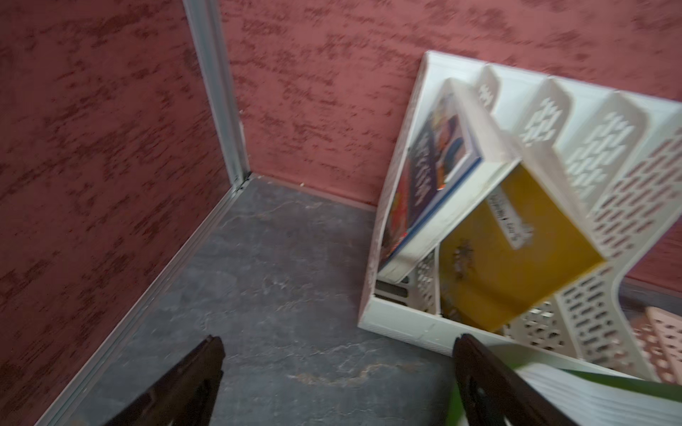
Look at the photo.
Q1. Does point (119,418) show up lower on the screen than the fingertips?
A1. yes

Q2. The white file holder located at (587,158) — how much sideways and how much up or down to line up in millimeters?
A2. 335 mm right / 3 mm up

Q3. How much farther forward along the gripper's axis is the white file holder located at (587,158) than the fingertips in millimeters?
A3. 254 mm

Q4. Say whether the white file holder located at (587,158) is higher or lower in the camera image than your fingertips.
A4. higher

